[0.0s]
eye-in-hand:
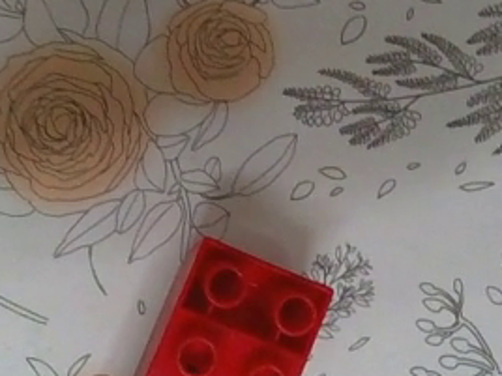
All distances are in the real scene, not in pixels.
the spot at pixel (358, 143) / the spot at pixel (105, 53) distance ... 6.6 centimetres.
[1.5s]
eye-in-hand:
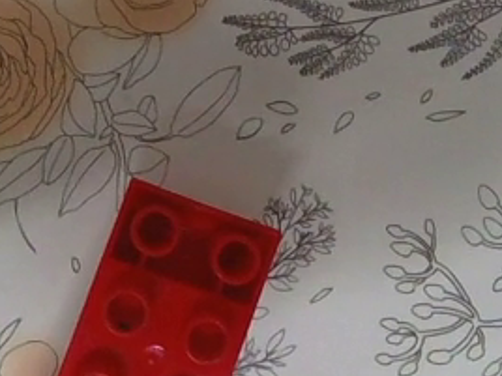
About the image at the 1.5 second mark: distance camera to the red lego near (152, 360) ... 14.1 centimetres.
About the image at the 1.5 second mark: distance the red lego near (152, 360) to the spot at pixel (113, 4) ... 7.5 centimetres.
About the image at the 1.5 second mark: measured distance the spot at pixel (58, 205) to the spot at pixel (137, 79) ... 3.2 centimetres.
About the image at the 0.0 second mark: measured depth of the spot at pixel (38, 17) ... 16.9 centimetres.
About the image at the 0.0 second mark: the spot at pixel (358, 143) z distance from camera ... 18.4 centimetres.
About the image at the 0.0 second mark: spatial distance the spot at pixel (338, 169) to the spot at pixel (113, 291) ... 6.2 centimetres.
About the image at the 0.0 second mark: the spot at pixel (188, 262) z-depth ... 17.6 centimetres.
